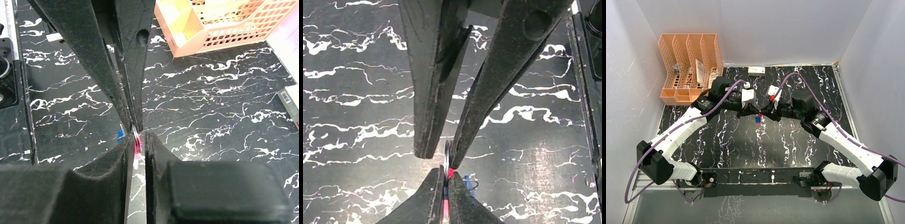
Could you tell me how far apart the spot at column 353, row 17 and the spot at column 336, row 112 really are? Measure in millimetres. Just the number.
180
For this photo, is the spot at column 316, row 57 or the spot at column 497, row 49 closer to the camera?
spot at column 497, row 49
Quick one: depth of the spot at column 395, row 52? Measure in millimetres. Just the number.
493
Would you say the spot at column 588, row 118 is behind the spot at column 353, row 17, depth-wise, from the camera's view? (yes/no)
No
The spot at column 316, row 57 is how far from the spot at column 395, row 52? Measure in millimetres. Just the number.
133
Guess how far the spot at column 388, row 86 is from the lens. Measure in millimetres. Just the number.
466
